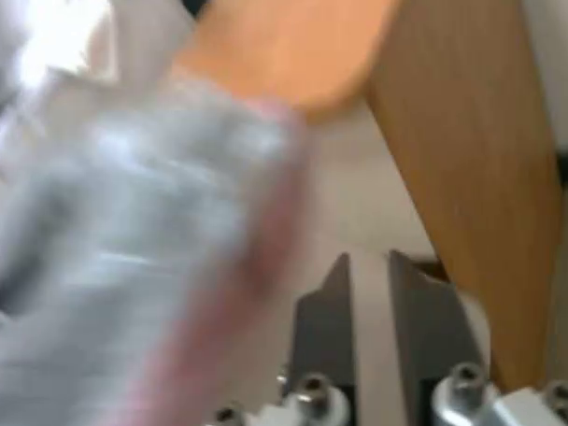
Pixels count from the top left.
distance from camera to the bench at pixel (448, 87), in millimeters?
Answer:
Somewhere near 411 millimeters.
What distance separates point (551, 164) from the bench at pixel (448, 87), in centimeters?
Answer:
It's about 36 centimeters.
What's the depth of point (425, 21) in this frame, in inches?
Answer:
Maybe 15 inches.
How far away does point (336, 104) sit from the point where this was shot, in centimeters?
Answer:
33 centimeters from the camera.
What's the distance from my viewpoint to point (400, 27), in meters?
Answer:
Roughly 0.35 meters.
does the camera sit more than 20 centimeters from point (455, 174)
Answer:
Yes
